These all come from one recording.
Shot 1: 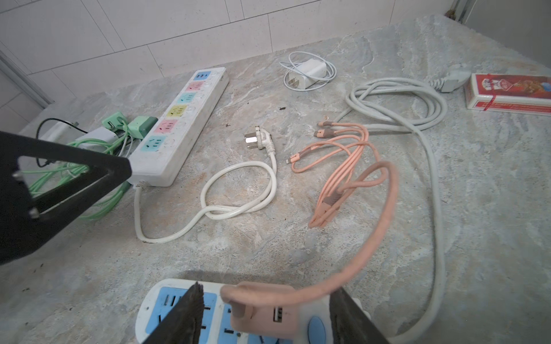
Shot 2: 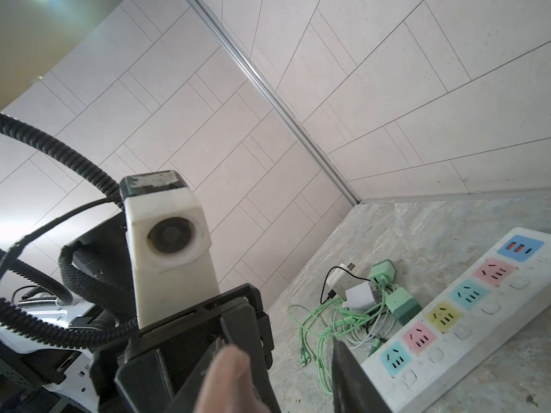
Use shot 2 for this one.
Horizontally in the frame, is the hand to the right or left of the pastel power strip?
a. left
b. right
a
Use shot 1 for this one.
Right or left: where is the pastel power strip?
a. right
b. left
b
